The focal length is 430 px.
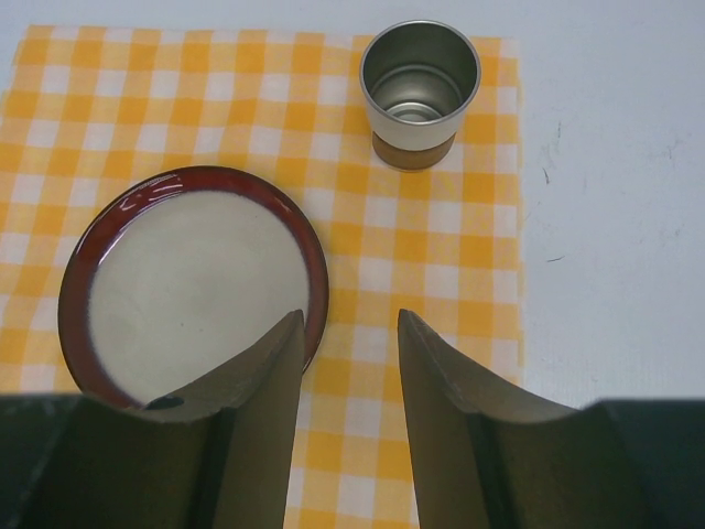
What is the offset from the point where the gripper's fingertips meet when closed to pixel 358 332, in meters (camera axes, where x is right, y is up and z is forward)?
(0.005, -0.028, 0.169)

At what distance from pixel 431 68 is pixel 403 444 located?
0.892 ft

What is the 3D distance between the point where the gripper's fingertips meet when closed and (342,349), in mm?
172

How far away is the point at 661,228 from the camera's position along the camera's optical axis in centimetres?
32.4

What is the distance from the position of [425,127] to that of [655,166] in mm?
203

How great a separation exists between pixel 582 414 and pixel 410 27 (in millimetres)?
302

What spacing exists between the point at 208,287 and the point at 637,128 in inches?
14.29

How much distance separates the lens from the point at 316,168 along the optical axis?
349mm

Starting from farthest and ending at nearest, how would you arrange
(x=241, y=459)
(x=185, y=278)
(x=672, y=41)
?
(x=672, y=41) → (x=185, y=278) → (x=241, y=459)

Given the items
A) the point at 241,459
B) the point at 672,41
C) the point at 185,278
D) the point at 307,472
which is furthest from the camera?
the point at 672,41

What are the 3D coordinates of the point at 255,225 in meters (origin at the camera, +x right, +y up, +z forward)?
(-0.077, 0.035, 0.336)

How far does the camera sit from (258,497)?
0.079 meters

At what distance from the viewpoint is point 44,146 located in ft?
1.219

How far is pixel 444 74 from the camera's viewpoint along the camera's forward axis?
0.311 metres

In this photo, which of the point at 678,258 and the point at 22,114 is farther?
the point at 22,114

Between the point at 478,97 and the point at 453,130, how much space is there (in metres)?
0.081

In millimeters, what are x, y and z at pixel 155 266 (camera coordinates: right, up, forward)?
(-155, 3, 334)

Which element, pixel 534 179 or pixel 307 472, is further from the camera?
pixel 534 179

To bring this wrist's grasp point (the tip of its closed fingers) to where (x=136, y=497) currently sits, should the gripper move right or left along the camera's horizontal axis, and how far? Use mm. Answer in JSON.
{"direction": "left", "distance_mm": 20}

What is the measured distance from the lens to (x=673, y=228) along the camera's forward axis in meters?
0.323

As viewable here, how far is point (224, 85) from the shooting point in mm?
372

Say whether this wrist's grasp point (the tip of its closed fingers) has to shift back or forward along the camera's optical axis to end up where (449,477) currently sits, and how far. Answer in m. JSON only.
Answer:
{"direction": "back", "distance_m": 0.079}

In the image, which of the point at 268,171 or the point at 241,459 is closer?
the point at 241,459

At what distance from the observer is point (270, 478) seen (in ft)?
0.293

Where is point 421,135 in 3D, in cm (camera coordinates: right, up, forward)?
(4.4, 8.9, 28.2)

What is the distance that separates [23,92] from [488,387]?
1.577 ft

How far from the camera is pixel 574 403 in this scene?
11.83 inches
